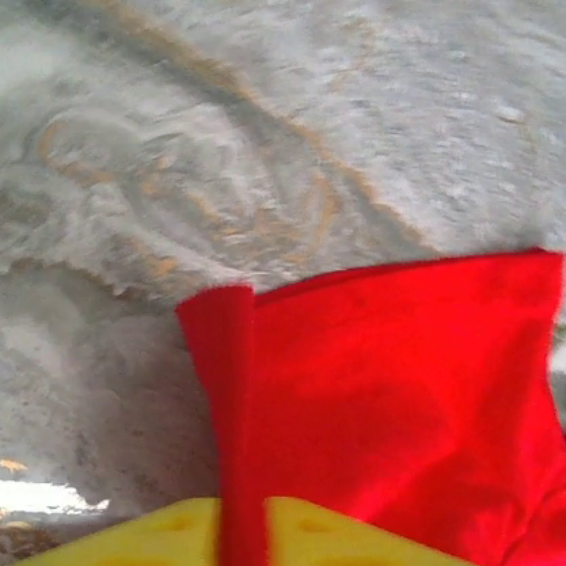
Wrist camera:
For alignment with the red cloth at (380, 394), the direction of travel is right.
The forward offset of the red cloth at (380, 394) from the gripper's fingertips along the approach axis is 73 mm.
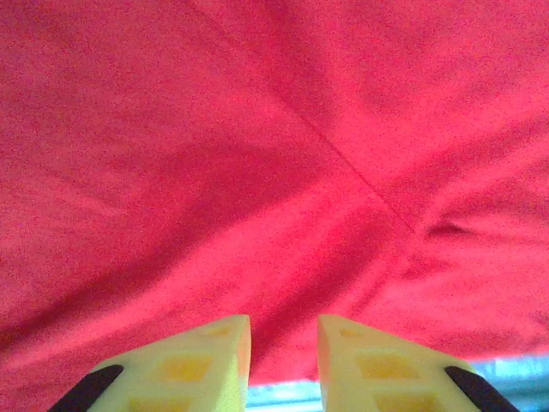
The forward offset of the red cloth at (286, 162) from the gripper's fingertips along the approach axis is 75 mm.
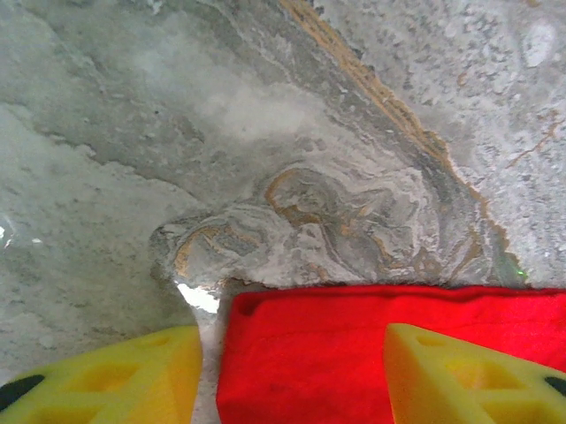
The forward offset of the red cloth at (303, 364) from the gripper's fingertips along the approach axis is 8 mm.
